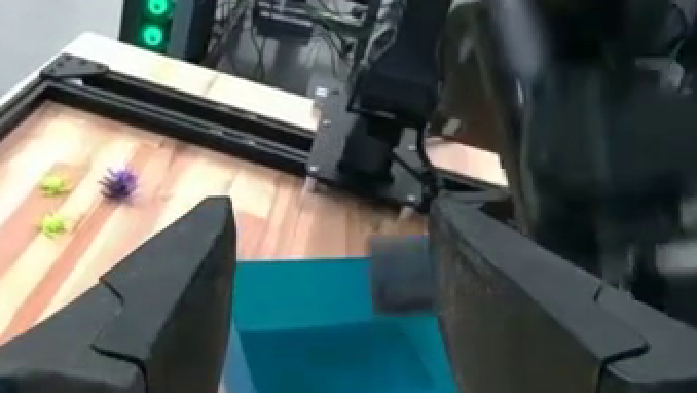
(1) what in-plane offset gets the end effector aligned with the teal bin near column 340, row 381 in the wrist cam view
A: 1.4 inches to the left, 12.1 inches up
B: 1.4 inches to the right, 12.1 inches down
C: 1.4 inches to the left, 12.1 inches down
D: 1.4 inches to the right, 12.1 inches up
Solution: B
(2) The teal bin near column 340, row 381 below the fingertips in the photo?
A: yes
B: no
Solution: A
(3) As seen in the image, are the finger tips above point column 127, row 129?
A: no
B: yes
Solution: A
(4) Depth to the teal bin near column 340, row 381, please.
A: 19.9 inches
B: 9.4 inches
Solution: A
